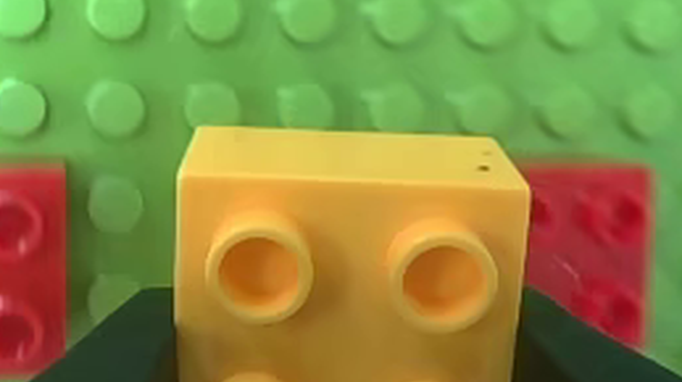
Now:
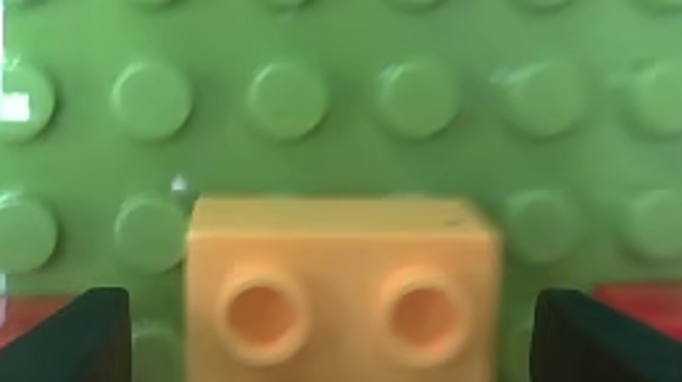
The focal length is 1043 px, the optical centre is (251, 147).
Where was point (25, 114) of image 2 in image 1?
[24, 18]
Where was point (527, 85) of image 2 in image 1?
[385, 7]
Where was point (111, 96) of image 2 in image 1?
[87, 6]
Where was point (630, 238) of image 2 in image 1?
[460, 120]
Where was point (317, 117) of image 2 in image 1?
[235, 25]
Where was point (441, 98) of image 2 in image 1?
[324, 15]
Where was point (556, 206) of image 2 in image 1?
[407, 96]
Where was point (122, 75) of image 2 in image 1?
out of view
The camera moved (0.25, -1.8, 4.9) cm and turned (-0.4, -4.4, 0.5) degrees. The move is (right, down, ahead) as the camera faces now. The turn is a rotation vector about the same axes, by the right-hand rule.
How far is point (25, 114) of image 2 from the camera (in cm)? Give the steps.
In image 1: (24, 18)
Lens distortion: small
Corrected for the turn = (24, 18) rotated by (0.4, 4.4, -0.5) degrees = (105, 14)
Shift in y = 14 - 114 = -100 px
Pixels from centre = 14 - 147 = -133 px
Depth = (focal length * move down - pixels from centre * move ahead) / shift = (1043 * (-1.8) - (-133) * 4.9) / (-100) = (-1877.4 - (-651.7)) / (-100) = -1225.7 / (-100) = 12.3 cm
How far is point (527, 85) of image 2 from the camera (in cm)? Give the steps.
In image 1: (385, 7)
Lens distortion: small
Corrected for the turn = (385, 7) rotated by (0.4, 4.4, -0.5) degrees = (466, -4)
Shift in y = -4 - 85 = -89 px
Pixels from centre = -4 - 147 = -151 px
Depth = (focal length * move down - pixels from centre * move ahead) / shift = (1043 * (-1.8) - (-151) * 4.9) / (-89) = (-1877.4 - (-739.9)) / (-89) = -1137.5 / (-89) = 12.8 cm
